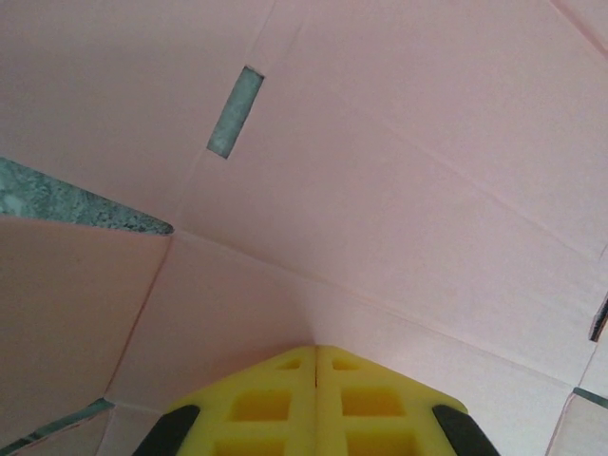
Point (391,408) is how far from the camera? A rough figure will do.
7 cm.

How far is point (66,85) from where the picture was taken? A rough figure will do.
7 cm.

please estimate depth for point (369,379)
A rough figure will do.
7 cm.

